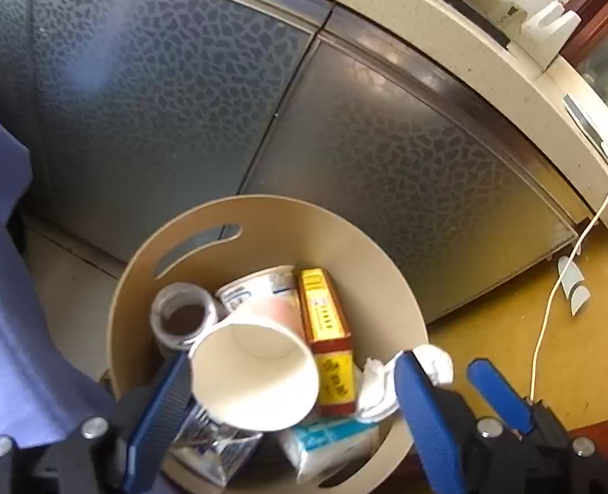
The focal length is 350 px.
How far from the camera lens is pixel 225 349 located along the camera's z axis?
180 mm

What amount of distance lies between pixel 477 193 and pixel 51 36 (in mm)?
547

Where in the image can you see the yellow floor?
[600, 323]

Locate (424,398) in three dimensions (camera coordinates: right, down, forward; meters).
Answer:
(0.034, 0.041, 0.088)

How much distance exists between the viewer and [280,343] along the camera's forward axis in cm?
18.3

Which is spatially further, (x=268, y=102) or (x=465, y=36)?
(x=268, y=102)

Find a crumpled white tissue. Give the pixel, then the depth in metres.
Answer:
[377, 382], 0.211 metres

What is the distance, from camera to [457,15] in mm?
235

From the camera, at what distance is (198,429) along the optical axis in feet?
0.605

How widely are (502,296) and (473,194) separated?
215 mm

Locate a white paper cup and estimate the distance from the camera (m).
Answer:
(255,375), 0.185 m

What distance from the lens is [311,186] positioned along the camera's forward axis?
1.352 feet

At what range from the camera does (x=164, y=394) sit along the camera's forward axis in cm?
8.6

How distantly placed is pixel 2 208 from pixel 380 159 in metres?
0.447

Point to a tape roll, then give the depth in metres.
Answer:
(184, 314), 0.209 metres

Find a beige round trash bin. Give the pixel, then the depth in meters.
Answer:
[346,253], 0.283 meters

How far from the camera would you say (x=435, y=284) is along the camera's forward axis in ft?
1.572

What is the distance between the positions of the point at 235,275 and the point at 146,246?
4.18 inches

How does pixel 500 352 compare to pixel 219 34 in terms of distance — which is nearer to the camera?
pixel 219 34

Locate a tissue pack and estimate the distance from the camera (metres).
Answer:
[326, 446], 0.190 metres

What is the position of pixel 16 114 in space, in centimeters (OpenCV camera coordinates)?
(-47.1, -23.5, 41.2)

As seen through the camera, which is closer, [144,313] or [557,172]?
[144,313]

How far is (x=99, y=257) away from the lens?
2.505ft
